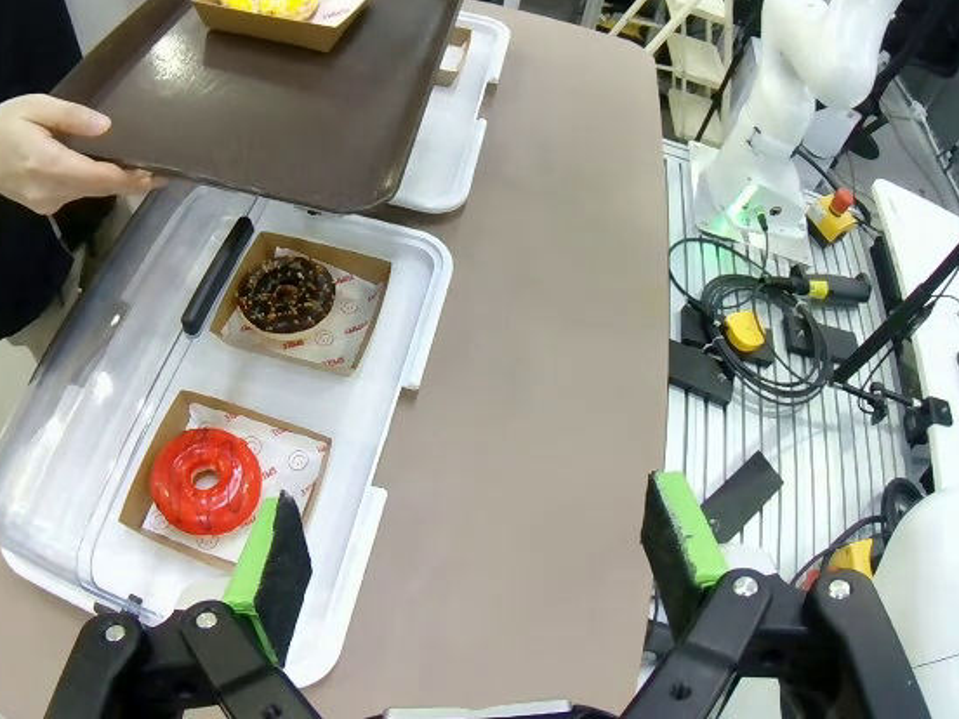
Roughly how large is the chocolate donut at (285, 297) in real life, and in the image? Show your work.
True size: about 9.3 cm
Edges: (238, 295), (334, 295)
Size in the image = 334 - 238 = 96 px
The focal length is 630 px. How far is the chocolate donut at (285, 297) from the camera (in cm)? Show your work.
Depth = focal length * true size / size in the image = 630 * 9.3 / 96 = 61.0 cm
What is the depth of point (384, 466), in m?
0.533
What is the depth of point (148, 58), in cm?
49.3
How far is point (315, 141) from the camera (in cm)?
45.6
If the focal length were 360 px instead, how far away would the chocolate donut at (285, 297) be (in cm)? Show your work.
Depth = focal length * true size / size in the image = 360 * 9.3 / 96 = 34.9 cm
